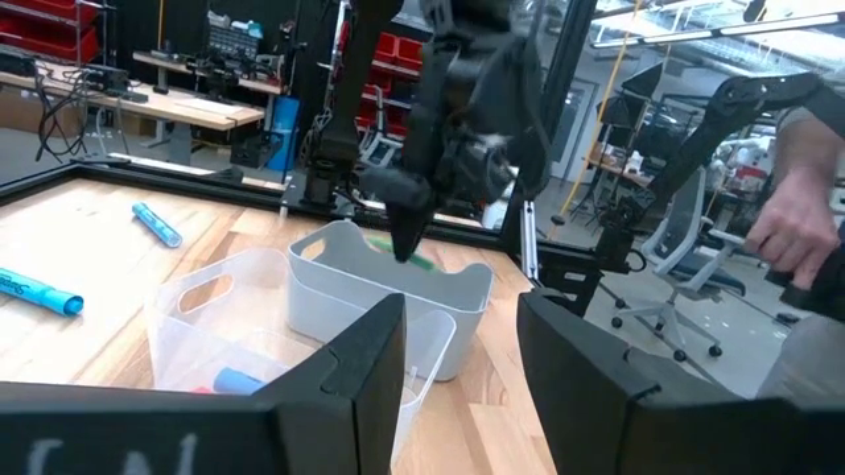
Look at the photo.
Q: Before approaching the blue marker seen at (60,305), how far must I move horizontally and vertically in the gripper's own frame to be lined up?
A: left by 31.9 centimetres, down by 11.7 centimetres
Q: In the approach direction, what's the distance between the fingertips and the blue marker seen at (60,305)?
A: 21.9 centimetres
